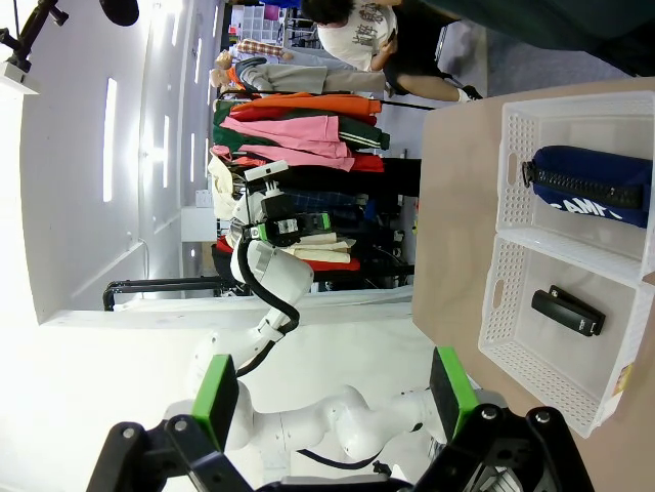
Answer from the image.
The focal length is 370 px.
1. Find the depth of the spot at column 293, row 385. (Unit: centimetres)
I'd estimate 201.8 cm.
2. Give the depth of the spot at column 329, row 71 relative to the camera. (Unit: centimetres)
I'd estimate 296.8 cm.
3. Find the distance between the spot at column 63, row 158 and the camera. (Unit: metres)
Somewhere near 1.906 m.
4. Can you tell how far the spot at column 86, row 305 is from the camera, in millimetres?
2210 mm from the camera.
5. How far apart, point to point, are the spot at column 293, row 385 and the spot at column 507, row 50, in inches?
The distance is about 86.4 in.
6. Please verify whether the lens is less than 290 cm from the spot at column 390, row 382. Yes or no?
yes
